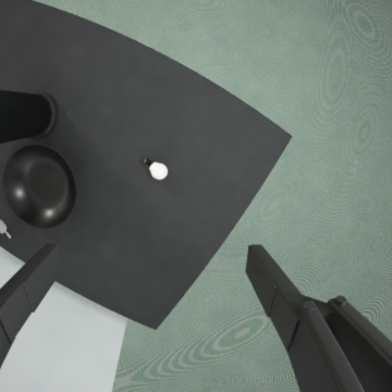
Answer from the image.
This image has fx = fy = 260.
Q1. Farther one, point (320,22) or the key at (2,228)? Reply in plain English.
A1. Farther: point (320,22)

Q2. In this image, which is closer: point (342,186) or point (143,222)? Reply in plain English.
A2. Point (143,222) is in front.

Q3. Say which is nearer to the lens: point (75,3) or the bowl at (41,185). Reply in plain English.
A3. The bowl at (41,185) is closer.

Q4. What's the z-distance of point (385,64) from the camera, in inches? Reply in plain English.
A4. Approximately 49.9 in.

